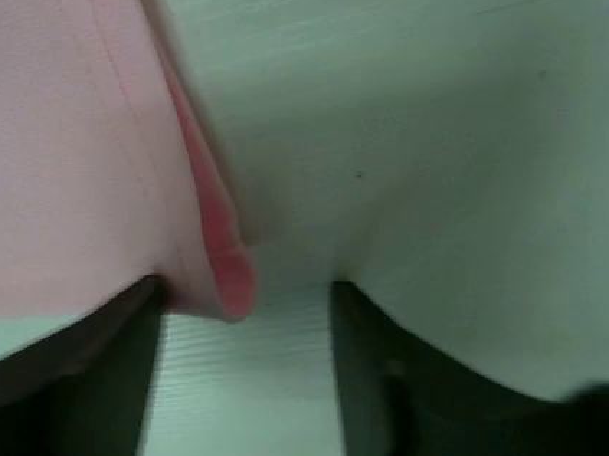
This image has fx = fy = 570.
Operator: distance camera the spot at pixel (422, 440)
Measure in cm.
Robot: 7 centimeters
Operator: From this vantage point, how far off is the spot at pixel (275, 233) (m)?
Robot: 0.14 meters
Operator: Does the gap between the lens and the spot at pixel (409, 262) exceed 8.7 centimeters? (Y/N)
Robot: Y
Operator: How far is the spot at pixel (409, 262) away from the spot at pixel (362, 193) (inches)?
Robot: 1 inch
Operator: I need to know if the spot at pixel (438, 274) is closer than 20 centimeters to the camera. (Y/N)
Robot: Y
